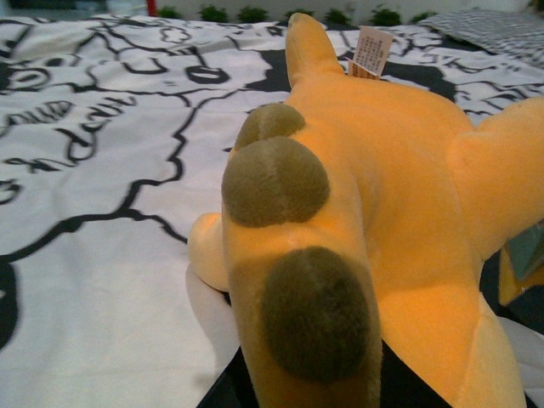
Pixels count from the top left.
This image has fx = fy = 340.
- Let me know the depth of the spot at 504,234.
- It's about 5.3 in away.
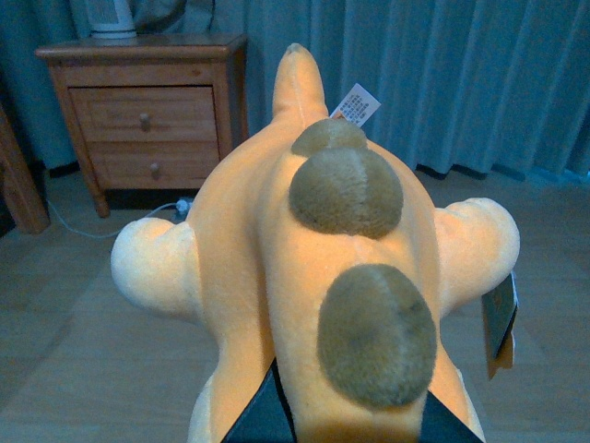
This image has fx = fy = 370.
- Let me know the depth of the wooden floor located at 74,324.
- It's about 31.6 in away.
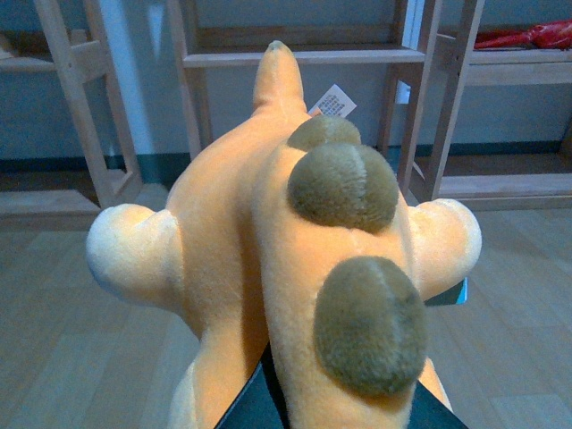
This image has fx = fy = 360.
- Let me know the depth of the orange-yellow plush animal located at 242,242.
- It's about 4.2 in away.
